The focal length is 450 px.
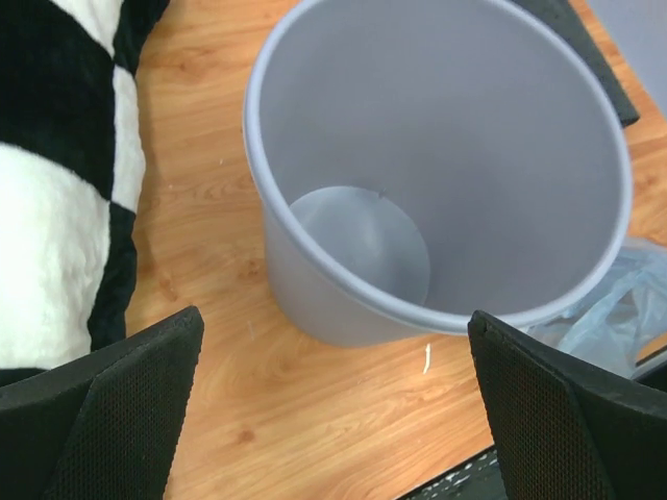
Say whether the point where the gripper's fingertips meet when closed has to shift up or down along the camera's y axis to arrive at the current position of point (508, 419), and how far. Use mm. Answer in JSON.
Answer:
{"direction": "down", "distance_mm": 22}

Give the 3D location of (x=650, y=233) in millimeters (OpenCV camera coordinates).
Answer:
(442, -23, 620)

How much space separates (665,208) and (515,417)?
698mm

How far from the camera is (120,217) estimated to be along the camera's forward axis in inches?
15.58

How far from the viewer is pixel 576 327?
440mm

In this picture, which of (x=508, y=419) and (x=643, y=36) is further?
(x=643, y=36)

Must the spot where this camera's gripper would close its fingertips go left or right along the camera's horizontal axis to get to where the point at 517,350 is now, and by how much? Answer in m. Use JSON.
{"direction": "right", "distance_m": 0.044}

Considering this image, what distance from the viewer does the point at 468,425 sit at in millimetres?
481

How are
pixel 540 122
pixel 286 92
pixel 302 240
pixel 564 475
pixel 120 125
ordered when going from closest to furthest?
pixel 564 475, pixel 302 240, pixel 286 92, pixel 540 122, pixel 120 125

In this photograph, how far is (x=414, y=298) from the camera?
20.36 inches

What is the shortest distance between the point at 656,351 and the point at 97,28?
0.722 meters

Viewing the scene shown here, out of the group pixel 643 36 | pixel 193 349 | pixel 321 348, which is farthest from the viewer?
pixel 643 36

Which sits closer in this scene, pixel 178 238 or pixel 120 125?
pixel 120 125

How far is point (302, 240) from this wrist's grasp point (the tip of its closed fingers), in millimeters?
80

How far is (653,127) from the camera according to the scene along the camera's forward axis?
2.275 feet

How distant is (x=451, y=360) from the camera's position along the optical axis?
0.502 meters

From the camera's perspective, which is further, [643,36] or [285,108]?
[643,36]

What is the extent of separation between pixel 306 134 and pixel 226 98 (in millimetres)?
195

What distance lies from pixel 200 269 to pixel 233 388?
12.9 centimetres

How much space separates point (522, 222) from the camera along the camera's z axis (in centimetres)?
36.2

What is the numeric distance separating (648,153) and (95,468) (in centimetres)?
80.7

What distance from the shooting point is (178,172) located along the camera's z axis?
0.511 meters

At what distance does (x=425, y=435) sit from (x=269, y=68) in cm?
38.9

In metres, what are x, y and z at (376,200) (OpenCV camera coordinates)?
(0.053, -0.060, 0.552)

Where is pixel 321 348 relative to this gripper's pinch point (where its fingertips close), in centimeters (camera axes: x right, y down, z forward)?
(-1.2, 8.5, 32.8)

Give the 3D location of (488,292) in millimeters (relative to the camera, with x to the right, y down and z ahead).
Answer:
(127, 35, 369)

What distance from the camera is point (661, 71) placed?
72.1 centimetres
